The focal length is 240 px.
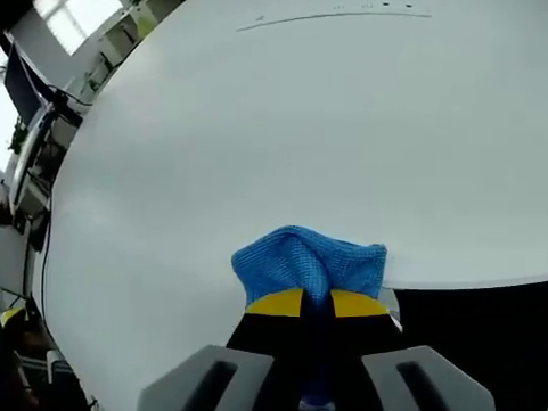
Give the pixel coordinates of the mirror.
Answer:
[496, 345]

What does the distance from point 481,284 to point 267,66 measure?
0.279 m

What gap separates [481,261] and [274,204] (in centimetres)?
14.8

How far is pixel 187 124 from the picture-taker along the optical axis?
23.7cm

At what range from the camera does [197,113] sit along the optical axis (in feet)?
0.782

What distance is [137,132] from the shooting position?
0.272 meters

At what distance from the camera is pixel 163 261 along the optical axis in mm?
185

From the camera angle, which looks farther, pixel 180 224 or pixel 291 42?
pixel 291 42

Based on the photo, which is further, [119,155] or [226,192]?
[119,155]

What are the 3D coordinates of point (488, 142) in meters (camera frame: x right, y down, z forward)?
(0.166, -0.045, 0.126)

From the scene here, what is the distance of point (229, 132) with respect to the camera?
21.0 cm

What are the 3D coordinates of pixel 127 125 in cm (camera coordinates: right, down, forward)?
(-22.1, -11.0, 29.2)

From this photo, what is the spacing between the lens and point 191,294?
166 mm

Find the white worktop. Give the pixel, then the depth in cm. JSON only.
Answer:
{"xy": [359, 124], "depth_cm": 17.0}

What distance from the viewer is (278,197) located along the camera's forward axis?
170 millimetres

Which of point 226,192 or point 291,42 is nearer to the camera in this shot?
point 226,192

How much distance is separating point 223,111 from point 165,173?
8.5 cm

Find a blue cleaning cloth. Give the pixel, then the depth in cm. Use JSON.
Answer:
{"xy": [308, 257], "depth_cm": 10.5}

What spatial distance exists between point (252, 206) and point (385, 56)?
7.74 inches

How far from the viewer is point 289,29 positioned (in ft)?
0.836
